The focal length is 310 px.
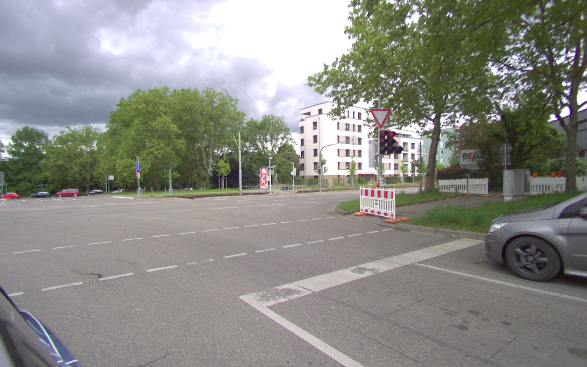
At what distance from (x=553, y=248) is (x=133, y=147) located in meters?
50.9

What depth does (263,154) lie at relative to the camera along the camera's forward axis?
65.2 meters

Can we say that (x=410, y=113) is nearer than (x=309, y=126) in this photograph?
Yes

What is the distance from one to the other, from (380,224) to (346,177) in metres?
56.2

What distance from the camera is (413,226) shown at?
8.65 meters

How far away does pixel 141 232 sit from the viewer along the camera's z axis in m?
9.19

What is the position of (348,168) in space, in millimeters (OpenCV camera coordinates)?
(13566, -3179, 69809)

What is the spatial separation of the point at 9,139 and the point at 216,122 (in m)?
57.3

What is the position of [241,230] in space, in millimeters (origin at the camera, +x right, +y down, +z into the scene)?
(-1435, 1388, 9136)

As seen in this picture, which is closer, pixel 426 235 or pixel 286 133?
pixel 426 235

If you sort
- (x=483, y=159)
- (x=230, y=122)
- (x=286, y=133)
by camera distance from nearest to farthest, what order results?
(x=483, y=159) < (x=230, y=122) < (x=286, y=133)

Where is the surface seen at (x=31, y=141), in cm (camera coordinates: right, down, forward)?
(-6420, -987, 7594)

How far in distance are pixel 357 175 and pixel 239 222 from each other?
5857 centimetres

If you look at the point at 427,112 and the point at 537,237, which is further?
the point at 427,112

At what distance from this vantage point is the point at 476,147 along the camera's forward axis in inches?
981

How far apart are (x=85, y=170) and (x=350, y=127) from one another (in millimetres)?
66156

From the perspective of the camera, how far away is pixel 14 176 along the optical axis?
238 feet

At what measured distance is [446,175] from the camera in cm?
2582

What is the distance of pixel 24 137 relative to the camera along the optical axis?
2951 inches

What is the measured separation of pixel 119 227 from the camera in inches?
397

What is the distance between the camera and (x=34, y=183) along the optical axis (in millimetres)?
73681

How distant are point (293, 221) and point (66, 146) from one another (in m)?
84.2

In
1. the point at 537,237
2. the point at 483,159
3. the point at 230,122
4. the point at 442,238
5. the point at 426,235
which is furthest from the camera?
the point at 230,122
